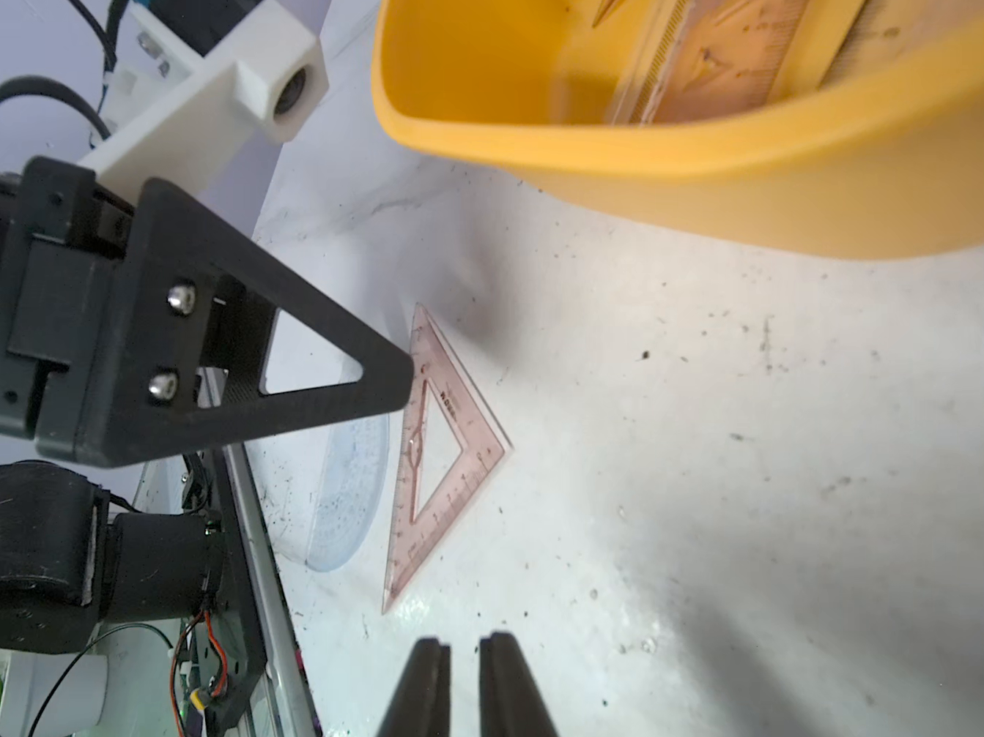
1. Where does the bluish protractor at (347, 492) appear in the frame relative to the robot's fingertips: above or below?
Above
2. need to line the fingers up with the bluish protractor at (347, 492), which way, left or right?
Left
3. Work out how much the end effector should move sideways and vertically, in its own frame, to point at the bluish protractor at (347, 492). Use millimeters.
Left 56 millimeters and down 62 millimeters
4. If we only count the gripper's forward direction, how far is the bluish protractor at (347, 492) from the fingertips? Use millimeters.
127 millimeters
